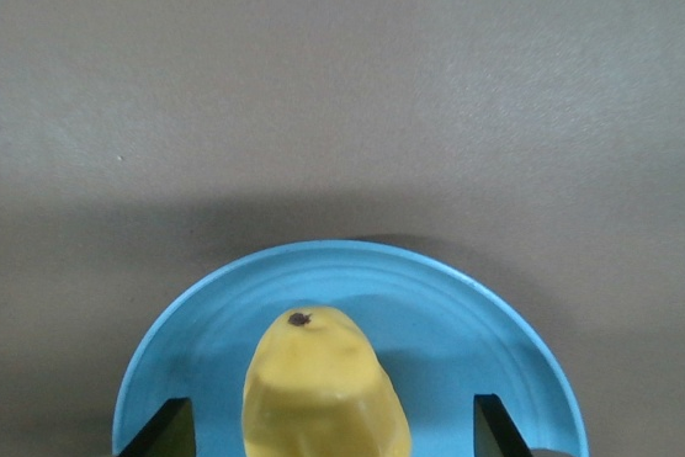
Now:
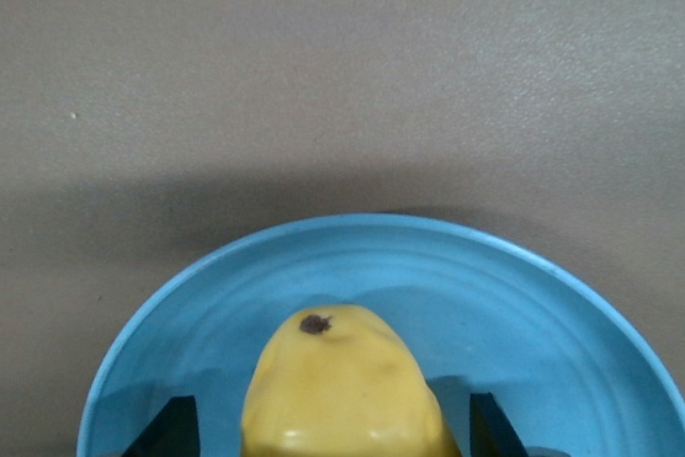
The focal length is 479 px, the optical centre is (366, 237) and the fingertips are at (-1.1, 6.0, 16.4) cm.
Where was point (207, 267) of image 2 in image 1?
[218, 278]
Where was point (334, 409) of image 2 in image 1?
[312, 379]
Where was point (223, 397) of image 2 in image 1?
[230, 373]
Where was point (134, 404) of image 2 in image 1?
[159, 384]
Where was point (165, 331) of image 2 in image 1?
[185, 326]
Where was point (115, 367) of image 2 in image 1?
[147, 353]
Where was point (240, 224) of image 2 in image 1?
[245, 244]
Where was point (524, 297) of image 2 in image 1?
[458, 303]
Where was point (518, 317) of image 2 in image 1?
[454, 318]
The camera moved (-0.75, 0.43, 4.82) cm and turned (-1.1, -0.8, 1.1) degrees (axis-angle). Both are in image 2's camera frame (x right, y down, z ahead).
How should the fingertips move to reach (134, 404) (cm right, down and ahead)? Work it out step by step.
Match in image 1: (159, 384)
Lens distortion: small
Corrected for the turn = (159, 384) rotated by (1.1, 0.8, -1.1) degrees = (171, 377)
Shift in x = 171 - 134 = 37 px
Pixels from centre = 171 - 366 = -195 px
Depth = (focal length * move right - pixels from centre * move ahead) / shift = (479 * (-0.75) - (-195) * 4.82) / 37 = (-359.25 - (-939.9)) / 37 = 580.65 / 37 = 15.7 cm
Right of the camera ~ -7.7 cm
Down from the camera ~ 5.6 cm
From the fingertips = (right, down, depth) - fingertips = (-7.7, 5.6, 15.7) - (-1.1, 6.0, 16.4) = (-6.6, -0.4, -0.7) cm
Would closing now pinch that exact spot? no
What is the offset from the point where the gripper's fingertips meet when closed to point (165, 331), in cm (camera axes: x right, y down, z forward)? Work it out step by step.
Match in image 1: (185, 326)
Lens distortion: small
Corrected for the turn = (185, 326) rotated by (1.1, 0.8, -1.1) degrees = (195, 319)
Shift in x = 195 - 165 = 30 px
Pixels from centre = 195 - 366 = -171 px
Depth = (focal length * move right - pixels from centre * move ahead) / shift = (479 * (-0.75) - (-171) * 4.82) / 30 = (-359.25 - (-824.22)) / 30 = 464.97 / 30 = 15.5 cm
Right of the camera = (x - centre x) * depth / focal length = (165 - 366) * 15.5 / 479 = -6.5 cm
Down from the camera = (y - centre y) * depth / focal length = (331 - 237) * 15.5 / 479 = 3.0 cm
From the fingertips = (right, down, depth) - fingertips = (-6.5, 3.0, 15.5) - (-1.1, 6.0, 16.4) = (-5.4, -3.0, -0.9) cm
Would closing now pinch that exact spot? no
